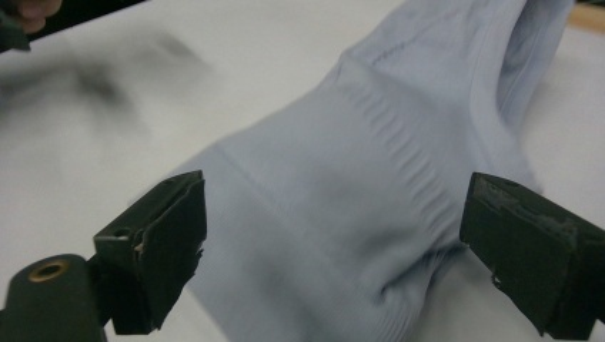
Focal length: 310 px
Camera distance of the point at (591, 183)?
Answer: Approx. 18.3 centimeters.
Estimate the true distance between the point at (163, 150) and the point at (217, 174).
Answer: Approx. 8.2 centimeters.
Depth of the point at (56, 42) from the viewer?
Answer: Approx. 44.1 centimeters.
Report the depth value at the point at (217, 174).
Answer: Approx. 20.1 centimeters.
